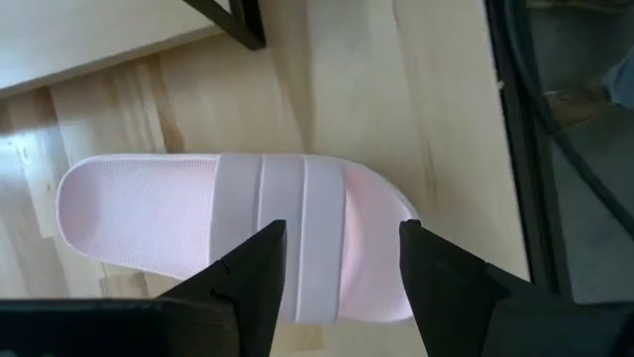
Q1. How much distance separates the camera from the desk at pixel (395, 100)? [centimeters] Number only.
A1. 20.2

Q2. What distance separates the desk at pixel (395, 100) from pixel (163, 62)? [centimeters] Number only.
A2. 16.3

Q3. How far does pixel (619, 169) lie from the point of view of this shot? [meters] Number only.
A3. 0.747

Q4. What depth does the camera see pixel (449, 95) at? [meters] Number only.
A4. 0.195

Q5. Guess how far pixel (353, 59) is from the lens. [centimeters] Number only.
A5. 20.3

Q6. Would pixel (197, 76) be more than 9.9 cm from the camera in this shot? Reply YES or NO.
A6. YES.

